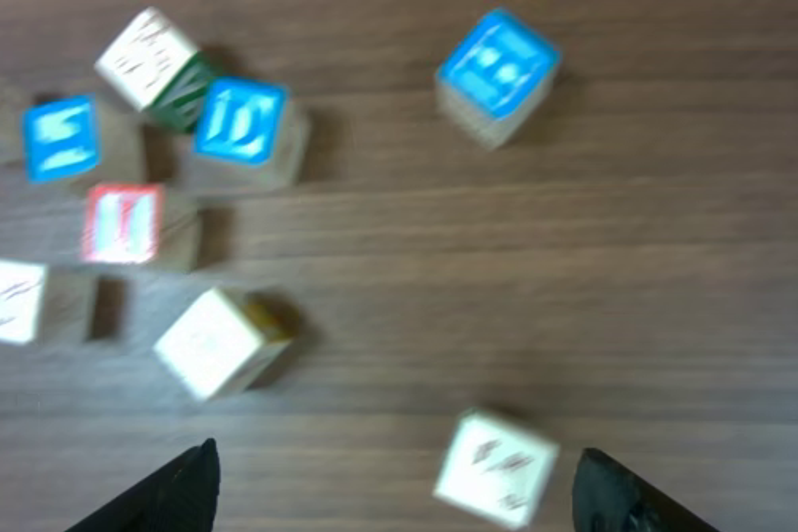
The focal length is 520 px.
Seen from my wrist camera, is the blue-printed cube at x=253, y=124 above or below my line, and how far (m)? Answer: up 0.046 metres
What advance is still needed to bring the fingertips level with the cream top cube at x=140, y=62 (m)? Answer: ~0.151 metres
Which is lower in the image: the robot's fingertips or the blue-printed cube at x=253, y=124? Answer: the robot's fingertips
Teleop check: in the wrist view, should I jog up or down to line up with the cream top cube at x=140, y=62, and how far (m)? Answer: up 0.067 metres
